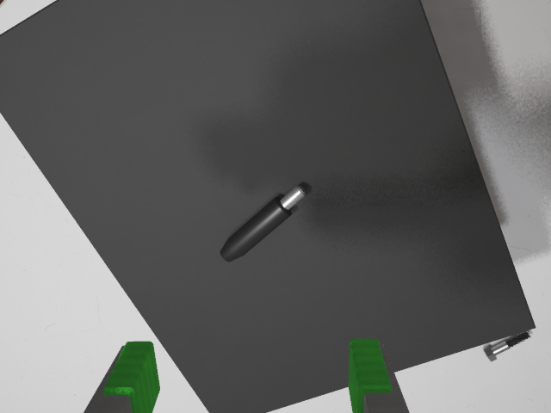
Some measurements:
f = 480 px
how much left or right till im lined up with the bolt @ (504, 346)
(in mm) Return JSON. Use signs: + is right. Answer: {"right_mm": 162}
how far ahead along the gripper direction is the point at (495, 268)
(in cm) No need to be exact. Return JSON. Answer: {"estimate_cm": 9}
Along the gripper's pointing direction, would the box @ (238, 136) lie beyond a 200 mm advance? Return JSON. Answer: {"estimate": false}
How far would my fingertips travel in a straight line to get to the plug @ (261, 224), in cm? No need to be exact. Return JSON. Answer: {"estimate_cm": 9}
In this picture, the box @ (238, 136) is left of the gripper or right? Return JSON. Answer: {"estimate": "left"}
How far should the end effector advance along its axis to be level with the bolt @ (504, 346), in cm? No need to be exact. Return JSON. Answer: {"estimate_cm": 18}
